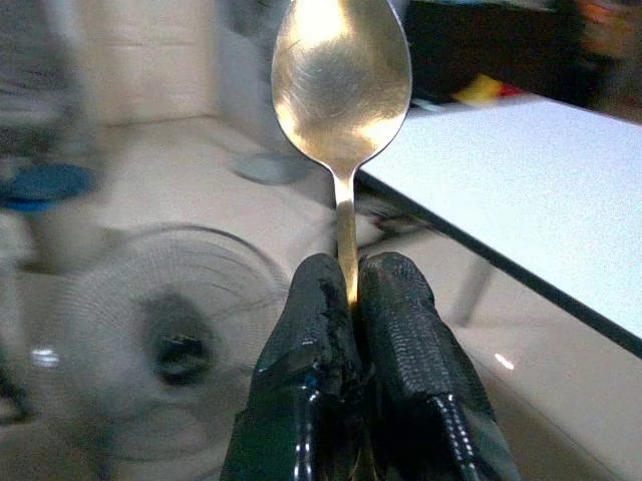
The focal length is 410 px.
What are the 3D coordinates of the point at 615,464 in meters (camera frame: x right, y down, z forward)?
(0.583, 0.455, 0.816)

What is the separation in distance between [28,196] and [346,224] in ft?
3.725

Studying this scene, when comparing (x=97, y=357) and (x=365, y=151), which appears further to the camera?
(x=97, y=357)

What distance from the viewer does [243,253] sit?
694mm

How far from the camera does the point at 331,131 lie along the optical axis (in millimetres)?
120

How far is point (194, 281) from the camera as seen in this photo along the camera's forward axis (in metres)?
0.687

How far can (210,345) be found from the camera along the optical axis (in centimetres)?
68.9

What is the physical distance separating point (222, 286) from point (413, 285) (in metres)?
0.653

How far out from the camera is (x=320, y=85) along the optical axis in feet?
0.395

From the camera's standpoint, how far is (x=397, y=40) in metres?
0.118

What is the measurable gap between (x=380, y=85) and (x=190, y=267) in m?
0.625

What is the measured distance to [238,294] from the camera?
706mm

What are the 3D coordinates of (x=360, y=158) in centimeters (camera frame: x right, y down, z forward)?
(1.1, -2.2, 12.0)

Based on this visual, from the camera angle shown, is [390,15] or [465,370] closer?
[465,370]

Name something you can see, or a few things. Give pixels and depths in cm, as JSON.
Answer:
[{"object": "spoon", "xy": [341, 75], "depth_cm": 12.0}]

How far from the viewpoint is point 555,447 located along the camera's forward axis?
2.767ft

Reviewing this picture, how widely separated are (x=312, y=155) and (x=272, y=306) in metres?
0.621

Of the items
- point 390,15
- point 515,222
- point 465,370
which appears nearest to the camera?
point 465,370
